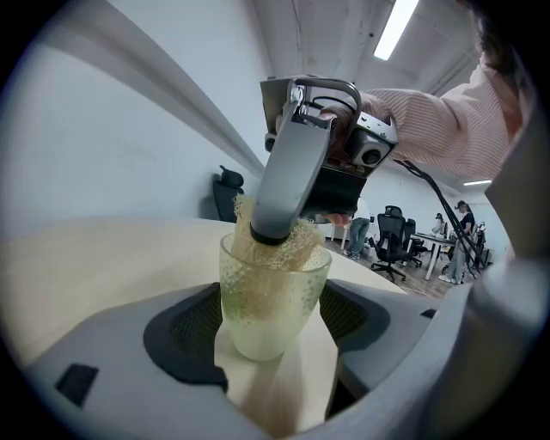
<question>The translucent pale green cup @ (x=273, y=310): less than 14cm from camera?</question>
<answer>yes</answer>
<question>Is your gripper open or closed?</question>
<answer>Your gripper is open, with its jaws on either side of the cup.</answer>
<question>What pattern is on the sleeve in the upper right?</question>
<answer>Thin stripes</answer>
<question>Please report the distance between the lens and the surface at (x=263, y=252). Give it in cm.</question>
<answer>7.3cm</answer>
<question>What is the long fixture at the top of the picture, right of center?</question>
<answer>A ceiling light</answer>
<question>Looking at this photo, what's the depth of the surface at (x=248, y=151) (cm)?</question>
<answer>140.2cm</answer>
